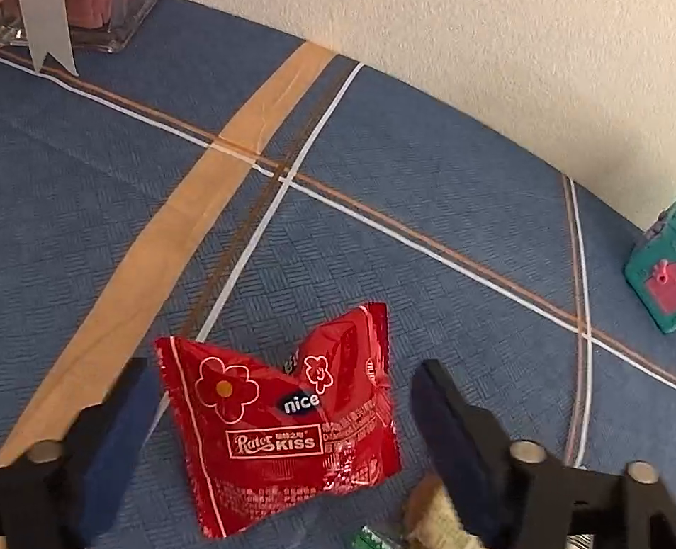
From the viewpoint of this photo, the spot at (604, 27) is 23.3 cm away.
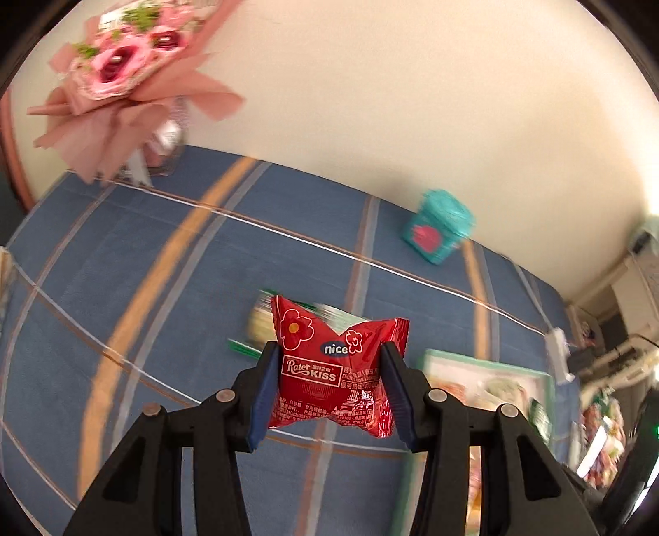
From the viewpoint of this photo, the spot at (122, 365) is 18.3 cm away.
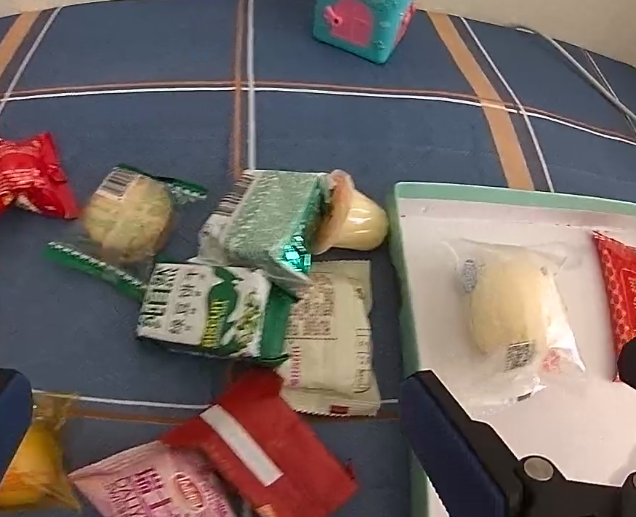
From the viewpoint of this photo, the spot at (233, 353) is 18.9 cm away.
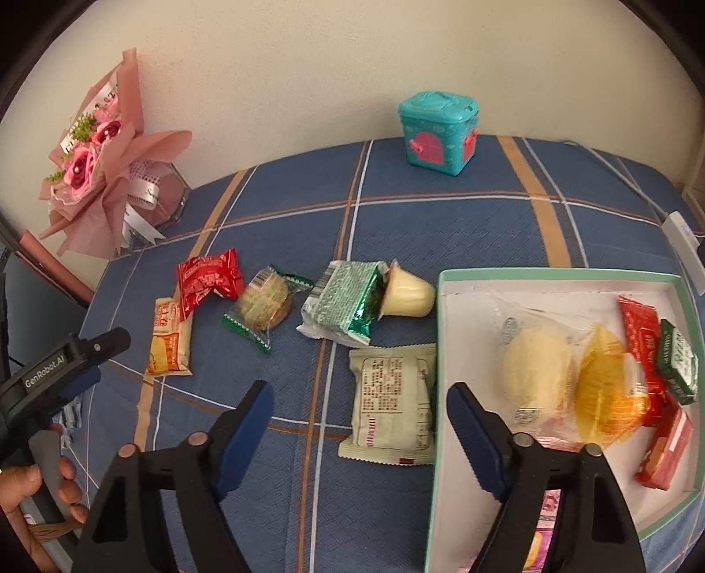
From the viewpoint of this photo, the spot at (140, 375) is 25.7 cm away.
